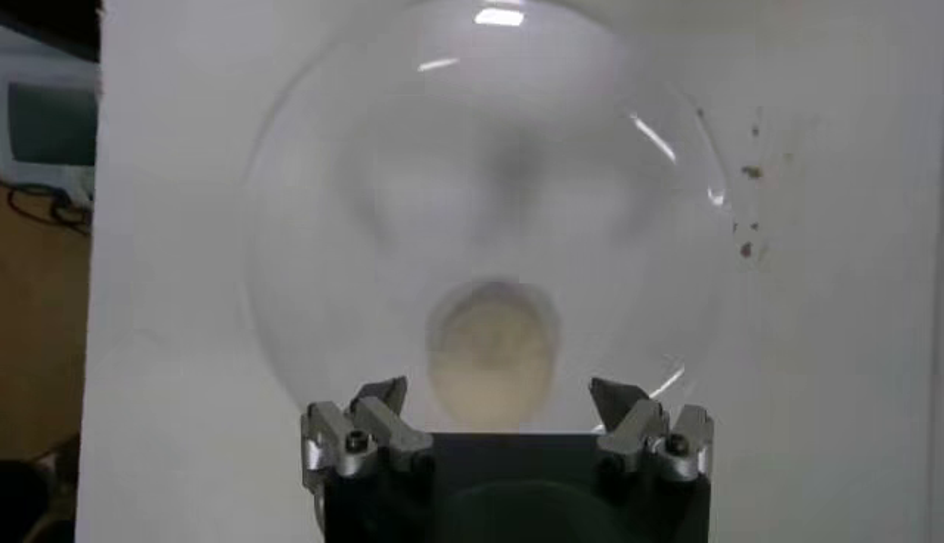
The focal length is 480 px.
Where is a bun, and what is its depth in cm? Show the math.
Position in the image: (494, 350)
Edge pixels: (428, 356), (555, 356)
Size in pixels = 555 - 428 = 127 px
Actual size: about 8.6 cm
Distance = focal length * actual size / size in pixels = 480 * 8.6 / 127 = 32.5 cm
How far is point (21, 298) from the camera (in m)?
0.952
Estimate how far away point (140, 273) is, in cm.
30.8
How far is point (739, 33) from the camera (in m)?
0.335
